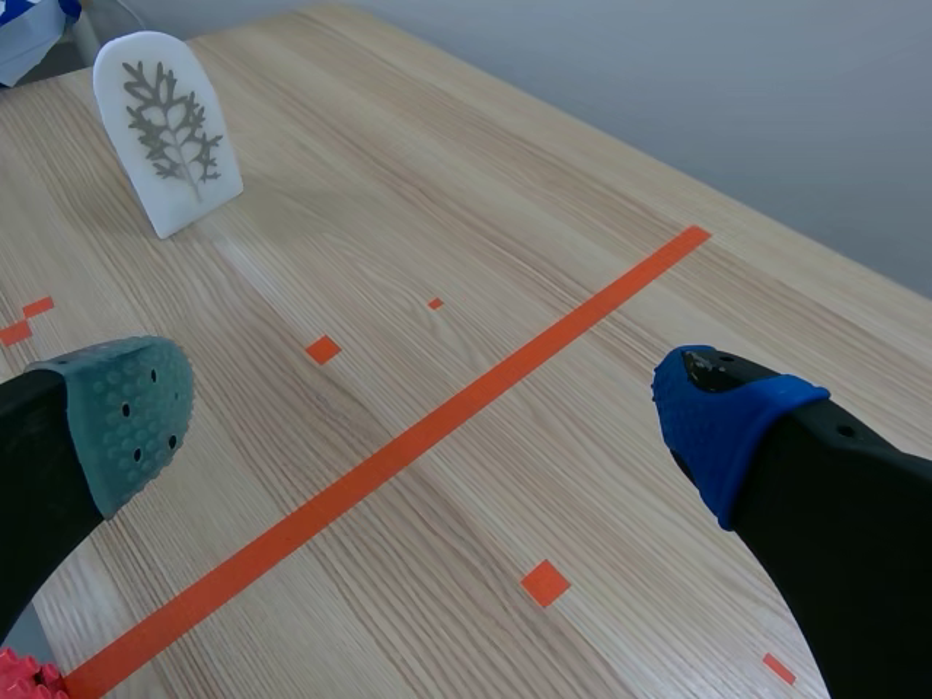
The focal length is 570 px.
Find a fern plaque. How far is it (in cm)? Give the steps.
Pixel: (169, 133)
Endpoints: (125, 35), (206, 213)
Size in pixels = sqrt((206 - 125)^2 + (213 - 35)^2) = 196 px
Real size: about 14.3 cm
Distance = focal length * real size / size in pixels = 570 * 14.3 / 196 = 41.6 cm
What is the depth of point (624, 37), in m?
0.777
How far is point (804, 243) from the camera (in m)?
0.487
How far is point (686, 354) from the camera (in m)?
0.098
